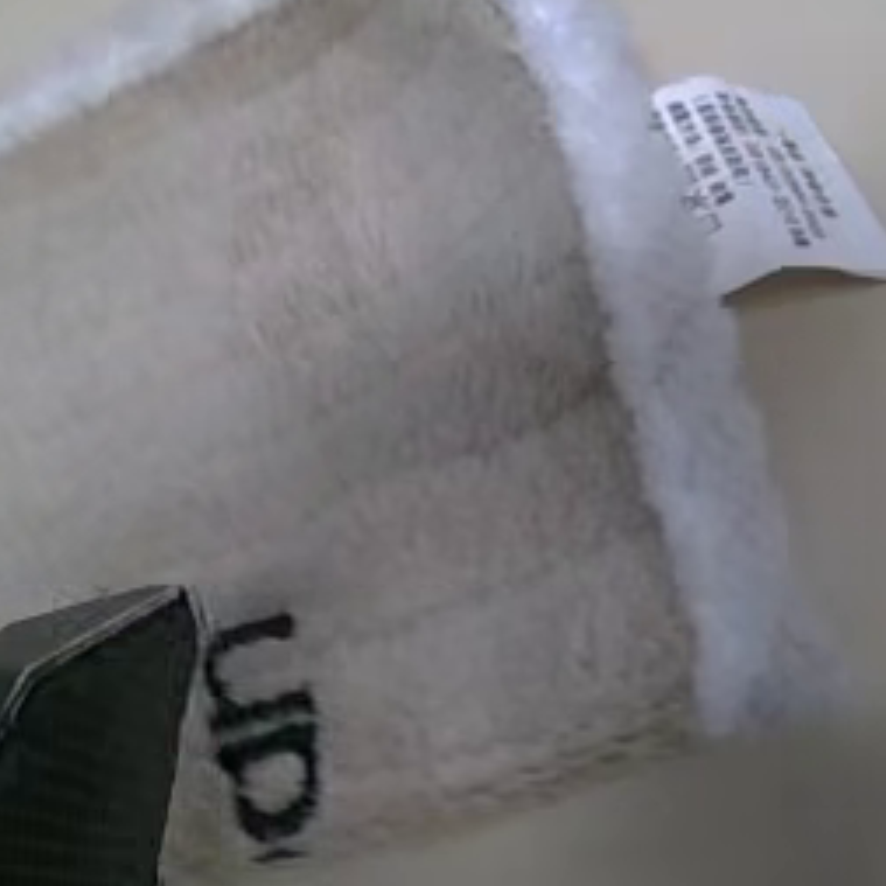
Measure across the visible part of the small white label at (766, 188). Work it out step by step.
Actual size ≈ 1.3 cm
Endpoints: (696, 214), (841, 161)
Apparent size = √((841 − 696)² + (214 − 161)²) = 154 px
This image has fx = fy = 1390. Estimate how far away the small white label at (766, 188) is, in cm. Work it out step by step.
Depth = focal length × actual size / apparent size = 1390 × 1.3 / 154 = 11.7 cm
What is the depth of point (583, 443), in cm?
11.4
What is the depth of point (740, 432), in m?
0.111
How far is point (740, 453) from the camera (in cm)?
11.0
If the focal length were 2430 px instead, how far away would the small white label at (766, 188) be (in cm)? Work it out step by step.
Depth = focal length × actual size / apparent size = 2430 × 1.3 / 154 = 20.5 cm
